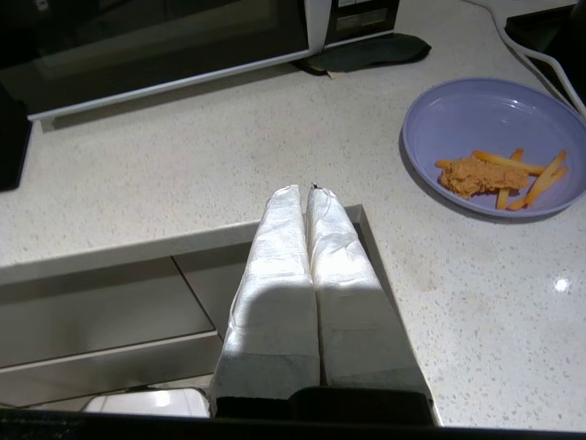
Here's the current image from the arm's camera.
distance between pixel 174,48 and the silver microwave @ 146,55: 0.03 metres
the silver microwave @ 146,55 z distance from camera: 0.45 metres
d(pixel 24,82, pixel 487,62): 0.57 metres
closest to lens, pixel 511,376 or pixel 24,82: Pixel 511,376
